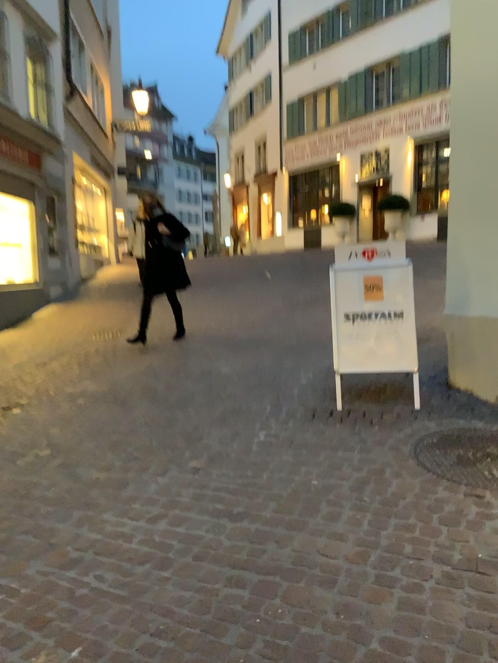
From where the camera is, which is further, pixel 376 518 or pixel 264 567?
pixel 376 518

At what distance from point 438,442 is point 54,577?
202 cm

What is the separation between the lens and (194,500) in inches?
102

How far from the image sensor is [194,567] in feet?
6.77

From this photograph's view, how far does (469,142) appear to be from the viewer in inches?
144

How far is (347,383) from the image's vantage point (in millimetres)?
3898

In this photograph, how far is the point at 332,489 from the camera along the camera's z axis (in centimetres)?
257

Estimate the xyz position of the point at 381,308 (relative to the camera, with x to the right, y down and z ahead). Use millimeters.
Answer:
(892, -107, 3682)

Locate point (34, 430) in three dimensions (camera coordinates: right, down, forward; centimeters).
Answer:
(-144, 71, 371)

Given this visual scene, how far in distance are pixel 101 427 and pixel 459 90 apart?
10.7 feet

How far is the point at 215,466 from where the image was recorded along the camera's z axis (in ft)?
9.65

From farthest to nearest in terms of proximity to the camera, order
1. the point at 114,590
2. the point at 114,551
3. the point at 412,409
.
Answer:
the point at 412,409 → the point at 114,551 → the point at 114,590

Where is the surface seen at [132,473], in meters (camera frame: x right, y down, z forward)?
(-0.61, 0.80, 2.92)

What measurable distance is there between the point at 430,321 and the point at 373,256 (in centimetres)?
66

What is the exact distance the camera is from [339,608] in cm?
178

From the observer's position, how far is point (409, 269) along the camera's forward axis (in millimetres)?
3727

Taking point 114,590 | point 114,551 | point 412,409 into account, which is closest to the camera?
point 114,590

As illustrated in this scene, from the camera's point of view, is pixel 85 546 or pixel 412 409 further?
pixel 412 409

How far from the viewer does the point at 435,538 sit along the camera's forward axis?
83.7 inches

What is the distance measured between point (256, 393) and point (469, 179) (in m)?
2.10

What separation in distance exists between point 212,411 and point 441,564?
205 centimetres

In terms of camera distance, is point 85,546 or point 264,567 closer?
point 264,567

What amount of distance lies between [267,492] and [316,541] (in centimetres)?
48
